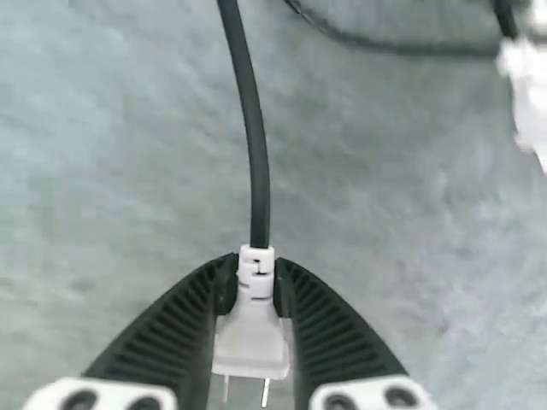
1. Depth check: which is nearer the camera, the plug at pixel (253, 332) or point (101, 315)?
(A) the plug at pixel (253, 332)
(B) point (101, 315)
(A) the plug at pixel (253, 332)
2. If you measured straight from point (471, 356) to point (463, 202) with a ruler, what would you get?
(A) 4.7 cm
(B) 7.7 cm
(B) 7.7 cm
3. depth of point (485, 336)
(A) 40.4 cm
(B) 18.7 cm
(B) 18.7 cm
